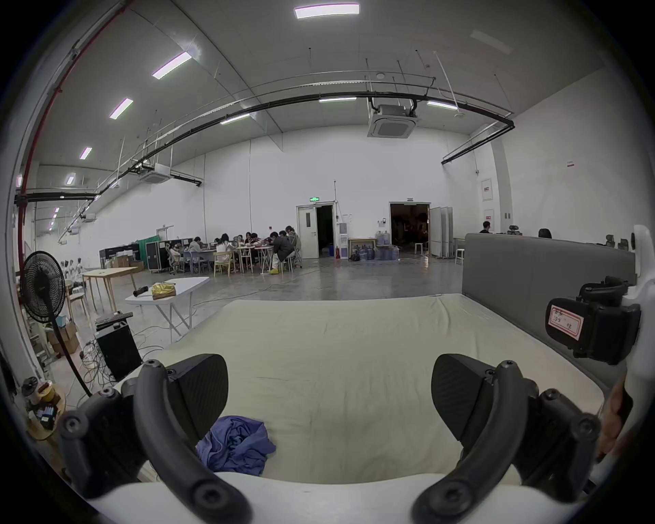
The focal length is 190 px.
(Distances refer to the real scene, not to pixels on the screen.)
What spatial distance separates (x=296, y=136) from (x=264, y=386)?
815.2 cm

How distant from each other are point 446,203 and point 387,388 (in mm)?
7283

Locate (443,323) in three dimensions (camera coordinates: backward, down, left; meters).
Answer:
(-0.945, 0.349, -0.657)

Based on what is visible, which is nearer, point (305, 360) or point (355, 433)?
point (355, 433)

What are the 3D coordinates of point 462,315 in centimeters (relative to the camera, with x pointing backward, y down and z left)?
(-98.9, 33.0, -83.7)

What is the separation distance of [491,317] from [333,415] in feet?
3.52

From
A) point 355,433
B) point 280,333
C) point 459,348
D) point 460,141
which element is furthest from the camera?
point 460,141

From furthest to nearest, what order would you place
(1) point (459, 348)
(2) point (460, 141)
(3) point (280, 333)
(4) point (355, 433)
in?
(2) point (460, 141) → (3) point (280, 333) → (1) point (459, 348) → (4) point (355, 433)

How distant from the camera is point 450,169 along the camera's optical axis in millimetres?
5739

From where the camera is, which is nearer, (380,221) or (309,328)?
(309,328)

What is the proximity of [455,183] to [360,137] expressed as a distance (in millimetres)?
3902

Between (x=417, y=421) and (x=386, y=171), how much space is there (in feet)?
23.52

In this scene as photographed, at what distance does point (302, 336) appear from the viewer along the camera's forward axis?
97.1cm

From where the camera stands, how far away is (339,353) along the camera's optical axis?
2.625 ft

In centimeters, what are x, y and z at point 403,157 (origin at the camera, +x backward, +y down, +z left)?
(-601.8, -378.5, -274.1)

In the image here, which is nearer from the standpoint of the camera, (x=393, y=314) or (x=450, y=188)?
(x=393, y=314)

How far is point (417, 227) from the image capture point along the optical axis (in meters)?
6.74

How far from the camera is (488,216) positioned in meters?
5.52

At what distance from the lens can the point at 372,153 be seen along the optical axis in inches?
244.67

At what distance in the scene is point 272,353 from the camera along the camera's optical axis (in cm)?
80.4

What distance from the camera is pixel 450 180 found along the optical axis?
5.83 meters

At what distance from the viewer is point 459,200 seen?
19.273 ft

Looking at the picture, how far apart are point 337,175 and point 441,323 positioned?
6.68 meters
